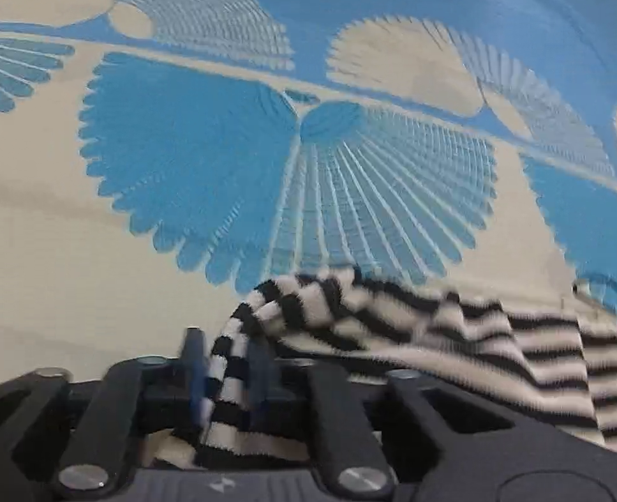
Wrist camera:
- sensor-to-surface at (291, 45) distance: 0.329 meters
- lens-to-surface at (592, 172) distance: 0.348 meters
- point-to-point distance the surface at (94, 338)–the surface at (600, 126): 0.466 meters
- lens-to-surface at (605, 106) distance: 0.428 meters
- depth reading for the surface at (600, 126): 0.399 meters
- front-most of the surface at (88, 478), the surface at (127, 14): the surface at (88, 478)
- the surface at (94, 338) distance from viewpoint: 0.183 meters
